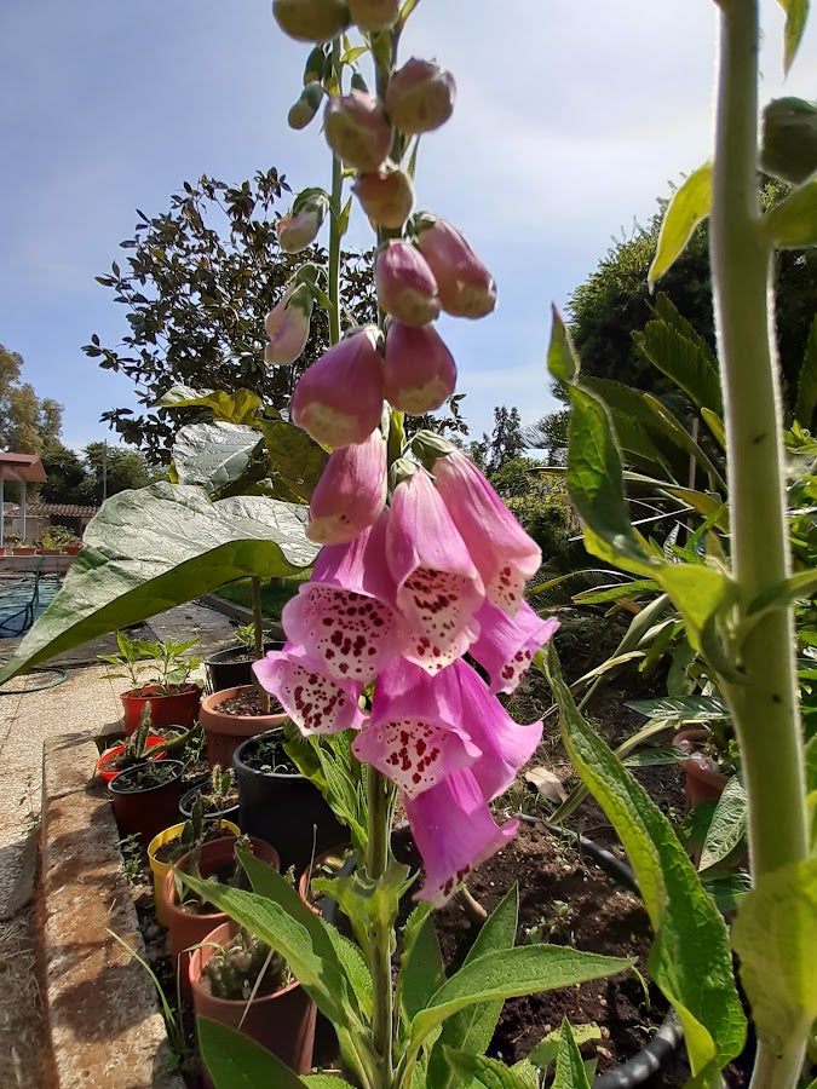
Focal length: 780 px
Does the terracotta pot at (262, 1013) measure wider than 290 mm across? no
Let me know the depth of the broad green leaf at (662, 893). It's about 294 mm away.
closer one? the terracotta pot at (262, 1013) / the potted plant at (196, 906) The nearer one is the terracotta pot.
